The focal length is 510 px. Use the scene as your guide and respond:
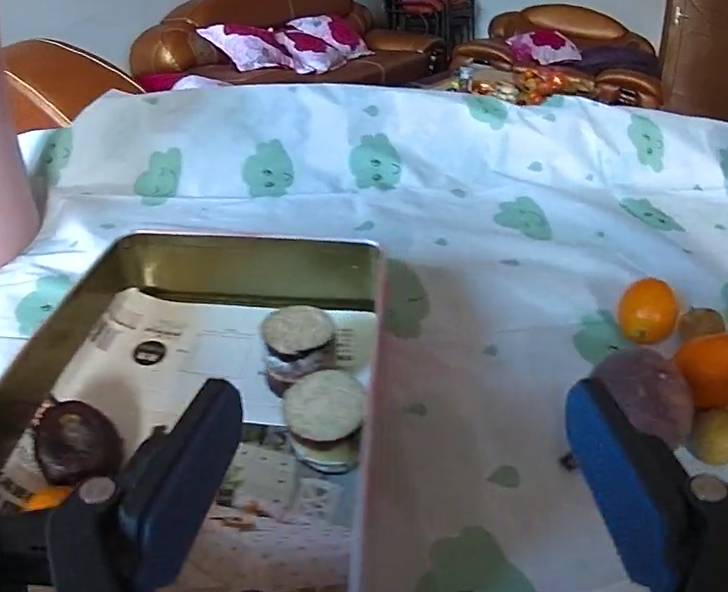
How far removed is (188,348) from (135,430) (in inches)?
2.30

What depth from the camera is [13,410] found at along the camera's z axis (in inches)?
6.85

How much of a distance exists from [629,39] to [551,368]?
4.079 meters

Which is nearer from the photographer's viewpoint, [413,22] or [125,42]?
[125,42]

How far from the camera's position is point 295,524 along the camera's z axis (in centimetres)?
17.6

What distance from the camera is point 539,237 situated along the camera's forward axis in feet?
1.167

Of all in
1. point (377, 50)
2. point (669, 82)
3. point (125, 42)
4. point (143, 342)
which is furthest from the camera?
point (669, 82)

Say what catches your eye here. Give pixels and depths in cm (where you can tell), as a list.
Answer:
- tin (371, 349)
- dark fruit (79, 441): 17.1 cm

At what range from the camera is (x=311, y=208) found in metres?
0.388

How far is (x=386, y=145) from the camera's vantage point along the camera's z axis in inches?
17.12

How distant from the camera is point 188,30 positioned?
2.282 m

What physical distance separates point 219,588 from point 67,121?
1153mm

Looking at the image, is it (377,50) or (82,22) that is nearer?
(82,22)

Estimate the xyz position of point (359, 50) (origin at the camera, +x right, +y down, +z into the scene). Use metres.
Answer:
(-0.045, -1.565, 3.001)

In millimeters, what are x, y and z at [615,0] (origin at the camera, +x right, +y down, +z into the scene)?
(2097, -2470, 3388)

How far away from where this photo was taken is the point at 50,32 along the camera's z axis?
1.876m

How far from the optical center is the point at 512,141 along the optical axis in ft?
1.442

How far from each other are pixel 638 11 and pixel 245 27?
325.2cm
